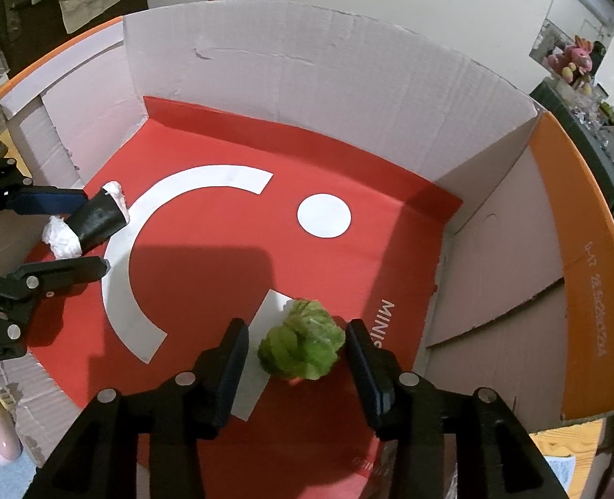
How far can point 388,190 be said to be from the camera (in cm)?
16.9

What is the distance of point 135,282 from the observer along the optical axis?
0.12 m

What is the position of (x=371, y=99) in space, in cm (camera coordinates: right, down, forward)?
(3.7, -8.7, 13.4)

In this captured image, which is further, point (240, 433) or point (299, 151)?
point (299, 151)

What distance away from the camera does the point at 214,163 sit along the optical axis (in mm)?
166

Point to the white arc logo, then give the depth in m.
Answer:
[117,261], 0.126 m

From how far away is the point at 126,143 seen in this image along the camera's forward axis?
166 mm

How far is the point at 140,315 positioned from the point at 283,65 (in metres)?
0.17

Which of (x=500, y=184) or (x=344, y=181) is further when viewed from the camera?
(x=344, y=181)

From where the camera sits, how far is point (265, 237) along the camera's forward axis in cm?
14.4

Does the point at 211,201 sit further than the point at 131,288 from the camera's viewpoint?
Yes

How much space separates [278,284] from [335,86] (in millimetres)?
119

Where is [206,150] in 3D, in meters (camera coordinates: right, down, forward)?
(-0.069, -0.072, 0.171)

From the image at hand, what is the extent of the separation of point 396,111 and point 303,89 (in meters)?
0.06

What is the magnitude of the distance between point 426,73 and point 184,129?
0.17 m

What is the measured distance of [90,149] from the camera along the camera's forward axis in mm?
135

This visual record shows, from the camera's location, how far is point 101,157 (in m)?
0.15

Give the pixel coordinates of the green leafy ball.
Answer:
(302, 341)

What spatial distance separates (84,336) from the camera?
10.5cm
